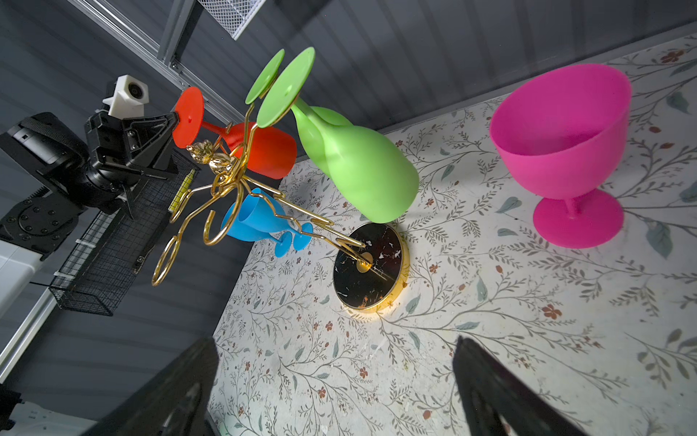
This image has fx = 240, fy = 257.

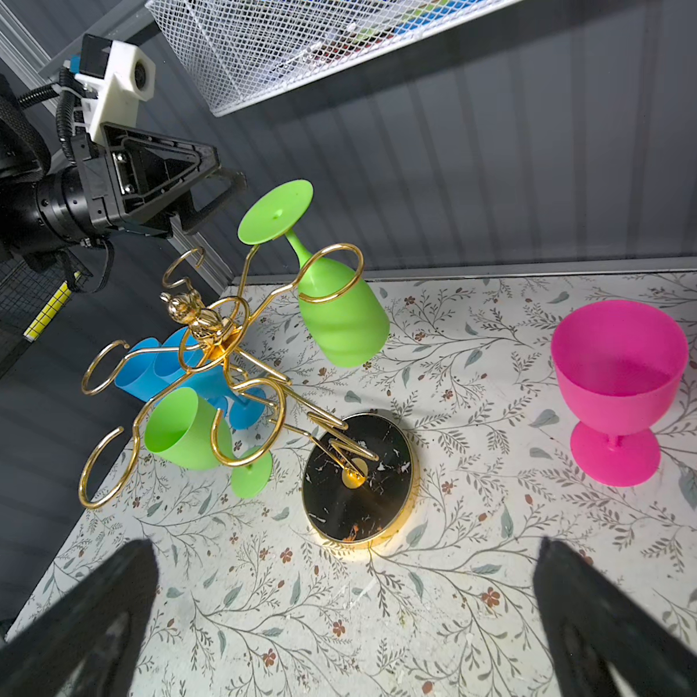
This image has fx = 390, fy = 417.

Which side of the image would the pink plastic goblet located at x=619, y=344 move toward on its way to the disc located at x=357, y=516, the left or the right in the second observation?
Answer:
Left.
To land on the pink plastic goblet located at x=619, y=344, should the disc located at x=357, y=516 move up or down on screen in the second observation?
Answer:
Up.
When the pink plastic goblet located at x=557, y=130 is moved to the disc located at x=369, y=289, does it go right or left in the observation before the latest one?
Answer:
Left.
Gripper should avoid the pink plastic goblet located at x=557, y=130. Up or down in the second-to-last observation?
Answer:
Down.
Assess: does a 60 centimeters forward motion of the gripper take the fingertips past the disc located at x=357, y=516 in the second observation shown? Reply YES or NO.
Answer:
YES.
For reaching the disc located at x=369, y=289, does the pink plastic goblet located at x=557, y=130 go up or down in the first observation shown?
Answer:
Down.
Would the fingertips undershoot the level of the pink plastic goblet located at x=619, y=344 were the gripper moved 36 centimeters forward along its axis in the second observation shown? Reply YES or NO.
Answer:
NO.
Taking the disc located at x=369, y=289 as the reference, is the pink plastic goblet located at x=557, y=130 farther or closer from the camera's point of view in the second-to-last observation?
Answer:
Closer.
